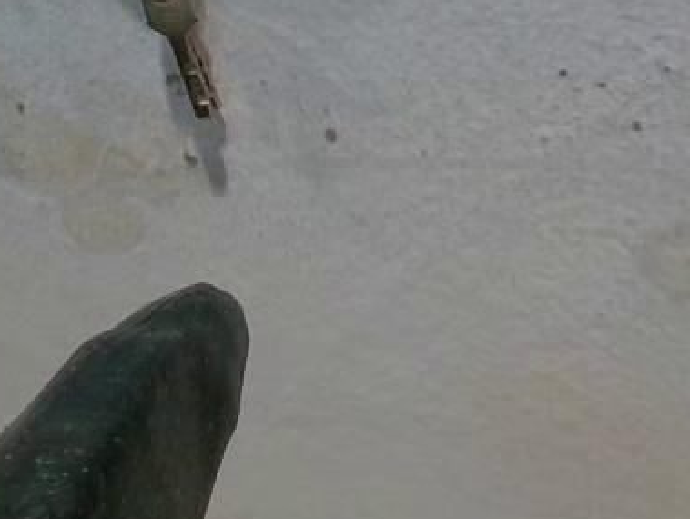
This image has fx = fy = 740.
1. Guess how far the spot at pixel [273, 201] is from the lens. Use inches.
8.8 in.
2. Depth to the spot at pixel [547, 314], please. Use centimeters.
20.1 cm.
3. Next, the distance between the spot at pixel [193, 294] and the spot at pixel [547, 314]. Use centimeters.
12.9 cm.
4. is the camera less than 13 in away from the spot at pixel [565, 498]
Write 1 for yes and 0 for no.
1
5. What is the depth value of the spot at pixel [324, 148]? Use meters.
0.206 m.
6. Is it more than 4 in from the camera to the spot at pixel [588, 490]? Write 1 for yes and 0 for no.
1
